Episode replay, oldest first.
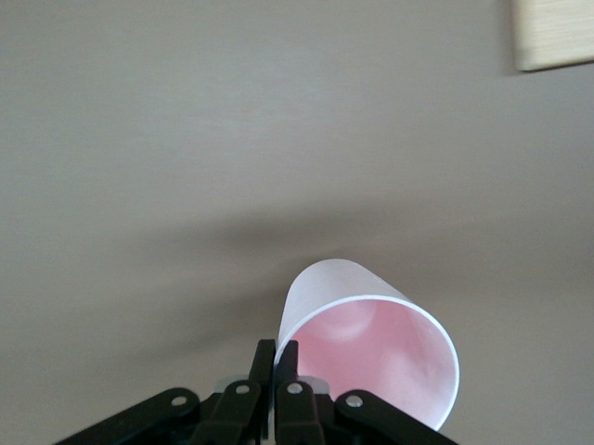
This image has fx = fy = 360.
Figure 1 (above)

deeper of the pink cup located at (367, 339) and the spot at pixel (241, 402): The pink cup located at (367, 339)
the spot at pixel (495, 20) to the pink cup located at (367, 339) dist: 26.4 cm
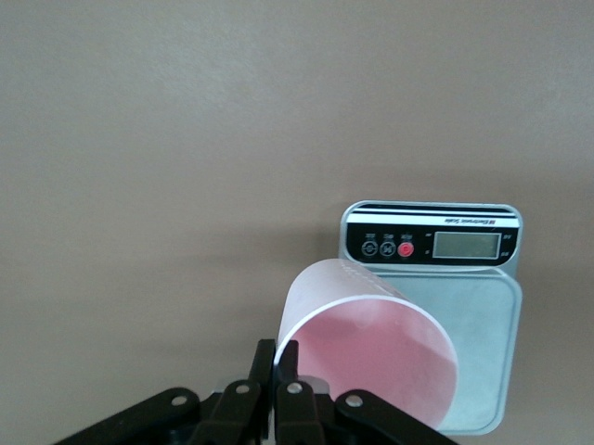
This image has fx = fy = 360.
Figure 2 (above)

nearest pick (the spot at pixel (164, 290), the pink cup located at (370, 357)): The pink cup located at (370, 357)
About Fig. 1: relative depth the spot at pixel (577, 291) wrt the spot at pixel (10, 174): 6.1 cm
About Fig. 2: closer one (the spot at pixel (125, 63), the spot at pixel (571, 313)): The spot at pixel (125, 63)
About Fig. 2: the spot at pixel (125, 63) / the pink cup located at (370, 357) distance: 27.3 cm
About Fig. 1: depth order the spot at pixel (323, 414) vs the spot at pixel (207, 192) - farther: The spot at pixel (207, 192)
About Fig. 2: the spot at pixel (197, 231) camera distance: 30.0 cm
